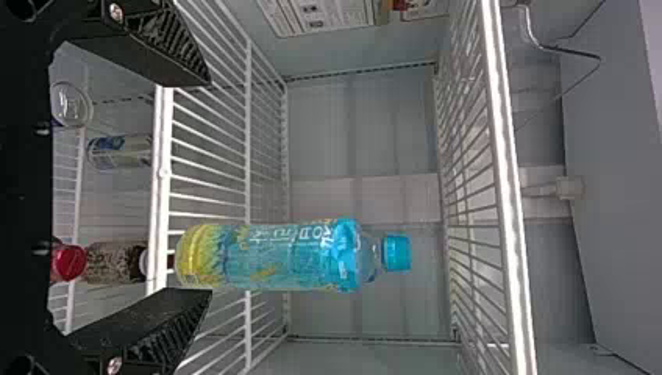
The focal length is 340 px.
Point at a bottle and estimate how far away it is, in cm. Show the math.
Location: (317, 255)
Opposite edges: (175, 255), (409, 255)
Size in pixels = 409 - 175 = 234 px
Actual size ≈ 20.3 cm
Depth = focal length * actual size / size in pixels = 340 * 20.3 / 234 = 29.5 cm
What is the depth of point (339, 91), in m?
0.642
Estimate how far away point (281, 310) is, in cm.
61.7
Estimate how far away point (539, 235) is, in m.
0.549
